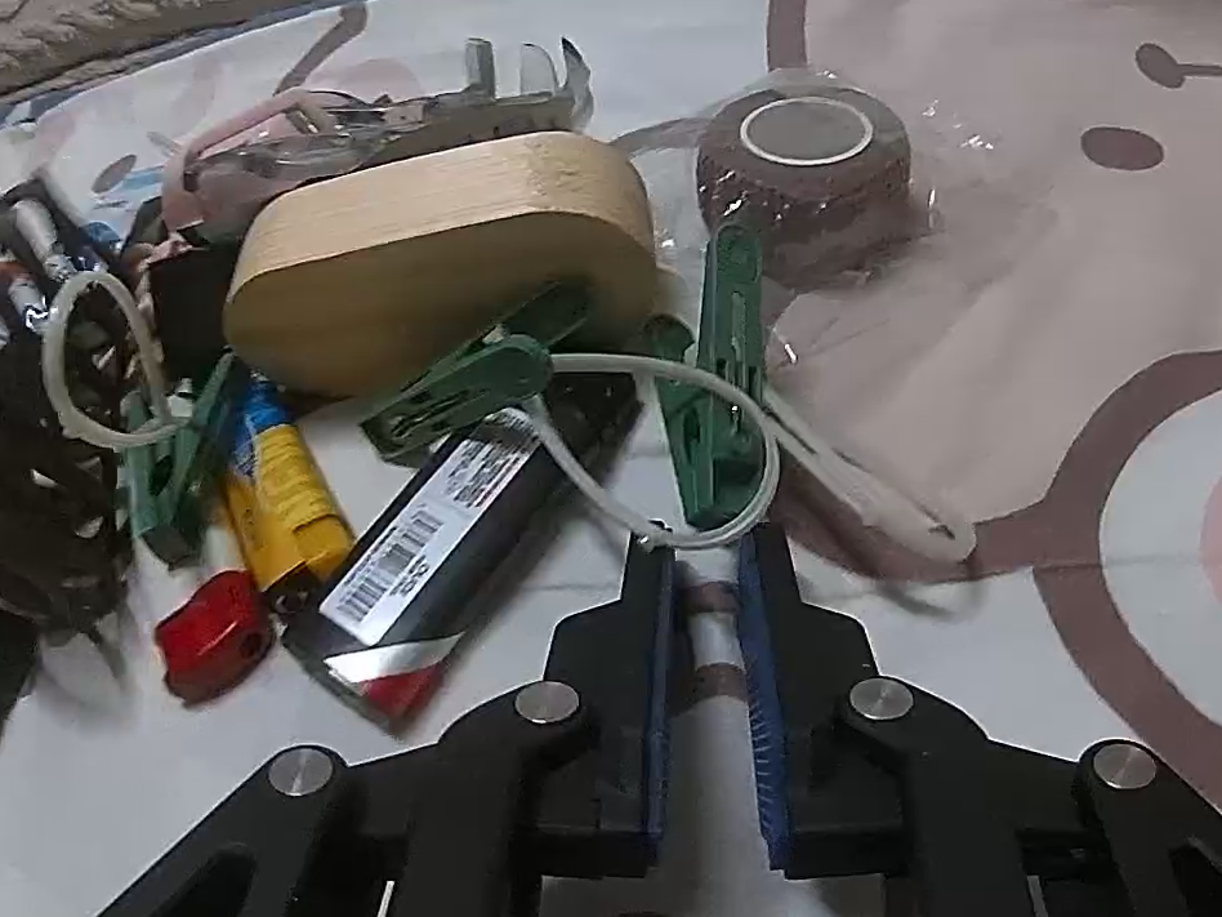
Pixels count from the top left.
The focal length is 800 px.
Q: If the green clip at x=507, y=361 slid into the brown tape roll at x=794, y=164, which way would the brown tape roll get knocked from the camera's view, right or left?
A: Right
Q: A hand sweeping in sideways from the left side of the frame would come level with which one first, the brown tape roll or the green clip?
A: The green clip
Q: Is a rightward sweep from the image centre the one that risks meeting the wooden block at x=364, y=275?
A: No
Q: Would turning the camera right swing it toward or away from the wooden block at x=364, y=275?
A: Away from
